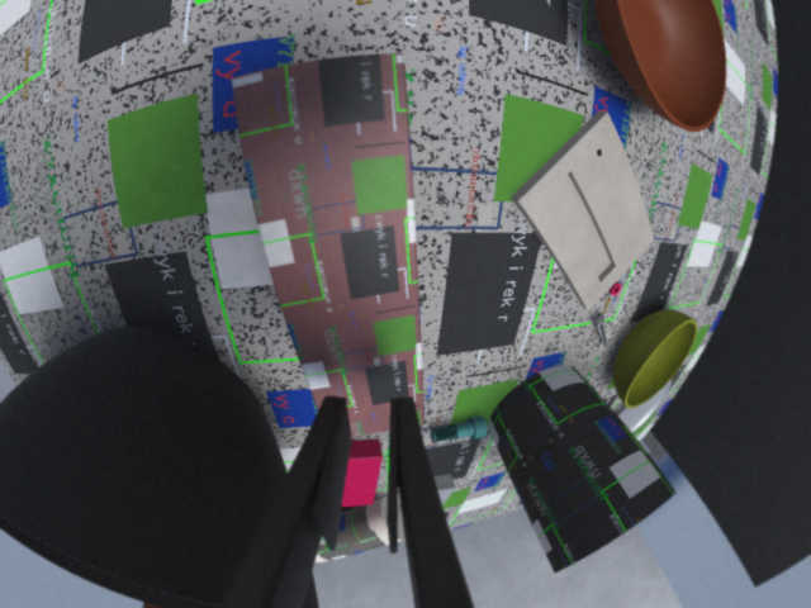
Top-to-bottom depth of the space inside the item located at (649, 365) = 0.034 m
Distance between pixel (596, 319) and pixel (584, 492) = 0.126 m
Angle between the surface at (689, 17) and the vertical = 35°
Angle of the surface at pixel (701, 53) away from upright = 31°
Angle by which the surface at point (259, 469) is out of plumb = 11°
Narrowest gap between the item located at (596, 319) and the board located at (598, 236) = 0.017 m
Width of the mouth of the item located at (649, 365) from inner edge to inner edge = 0.103 m
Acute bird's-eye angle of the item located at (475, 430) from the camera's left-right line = 4°
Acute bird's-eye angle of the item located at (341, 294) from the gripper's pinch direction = 86°
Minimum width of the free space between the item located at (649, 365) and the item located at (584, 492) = 0.026 m
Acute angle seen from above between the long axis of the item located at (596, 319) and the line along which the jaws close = 53°
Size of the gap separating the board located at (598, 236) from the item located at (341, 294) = 0.064 m
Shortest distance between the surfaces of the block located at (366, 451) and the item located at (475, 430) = 0.040 m
